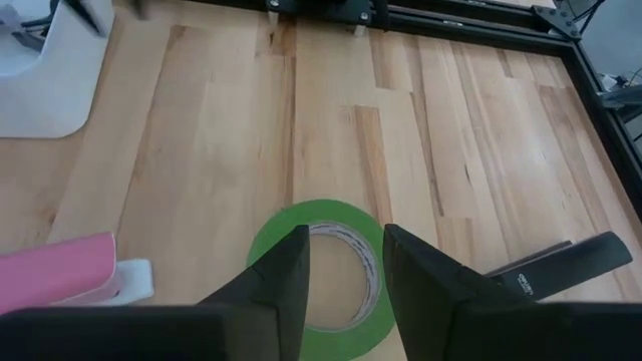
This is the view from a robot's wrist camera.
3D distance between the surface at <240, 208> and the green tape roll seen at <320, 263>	8.3 centimeters
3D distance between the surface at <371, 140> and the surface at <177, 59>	22.2 centimeters
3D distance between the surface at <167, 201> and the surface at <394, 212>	20.2 centimeters
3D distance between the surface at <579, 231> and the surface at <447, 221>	15.1 centimeters
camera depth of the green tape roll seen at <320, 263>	27.3 centimeters
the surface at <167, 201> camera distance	27.2 centimeters
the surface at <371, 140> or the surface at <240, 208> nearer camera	the surface at <240, 208>
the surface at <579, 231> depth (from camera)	33.8 centimeters
